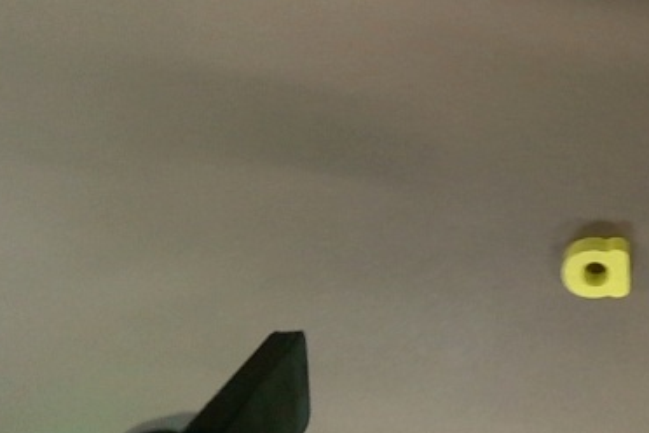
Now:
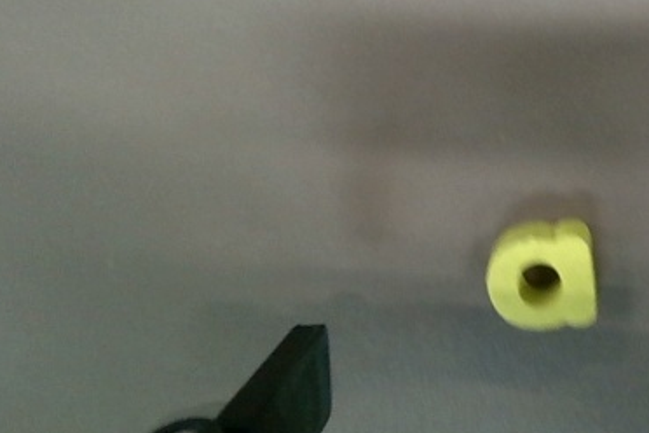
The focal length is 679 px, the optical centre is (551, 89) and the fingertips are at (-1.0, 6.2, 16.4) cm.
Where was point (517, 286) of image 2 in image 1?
[580, 274]
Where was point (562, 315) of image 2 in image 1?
[608, 291]
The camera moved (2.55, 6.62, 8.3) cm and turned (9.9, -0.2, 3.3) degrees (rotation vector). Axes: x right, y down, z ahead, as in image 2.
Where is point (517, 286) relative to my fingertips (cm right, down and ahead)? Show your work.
Match in image 1: (580, 274)
Lens distortion: small
Corrected for the turn = (580, 274) rotated by (-9.9, 0.2, -3.3) degrees = (599, 405)
Parallax in y = 405 - 286 = 119 px
Pixels from centre = 405 - 89 = 316 px
Depth = (focal length * move down - pixels from centre * move ahead) / parallax = (679 * 6.62 - 316 * 8.3) / 119 = (4494.98 - 2622.8) / 119 = 1872.18 / 119 = 15.7 cm
Right of the camera = (x - centre x) * depth / focal length = (517 - 551) * 15.7 / 679 = -0.8 cm
Down from the camera = (y - centre y) * depth / focal length = (286 - 89) * 15.7 / 679 = 4.6 cm
Offset = (right, down, depth) - fingertips = (-0.8, 4.6, 15.7) - (-1.0, 6.2, 16.4) = (0.2, -1.6, -0.7) cm
Is that point where the fingertips would close? maybe
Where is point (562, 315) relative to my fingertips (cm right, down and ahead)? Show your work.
Match in image 1: (608, 291)
Lens distortion: small
Corrected for the turn = (608, 291) rotated by (-9.9, 0.2, -3.3) degrees = (630, 423)
Parallax in y = 423 - 315 = 108 px
Pixels from centre = 423 - 89 = 334 px
Depth = (focal length * move down - pixels from centre * move ahead) / parallax = (679 * 6.62 - 334 * 8.3) / 108 = (4494.98 - 2772.2) / 108 = 1722.78 / 108 = 16.0 cm
Right of the camera = (x - centre x) * depth / focal length = (562 - 551) * 16.0 / 679 = 0.3 cm
Down from the camera = (y - centre y) * depth / focal length = (315 - 89) * 16.0 / 679 = 5.3 cm
Offset = (right, down, depth) - fingertips = (0.3, 5.3, 16.0) - (-1.0, 6.2, 16.4) = (1.3, -0.9, -0.4) cm
Is that point where the fingertips would close? yes
